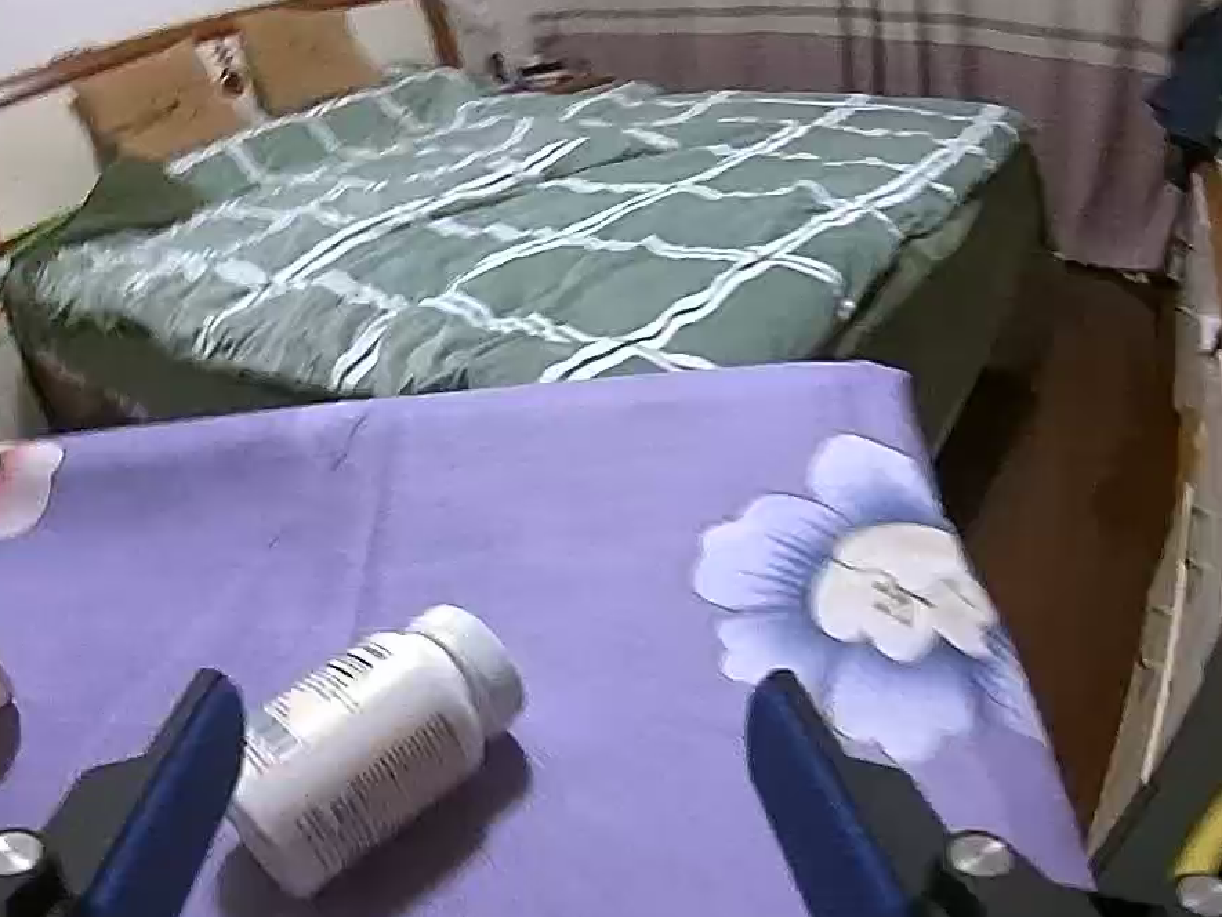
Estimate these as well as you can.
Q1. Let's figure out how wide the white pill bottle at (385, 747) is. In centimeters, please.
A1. about 4.6 centimeters

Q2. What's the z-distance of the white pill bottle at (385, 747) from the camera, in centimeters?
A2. about 19.6 centimeters

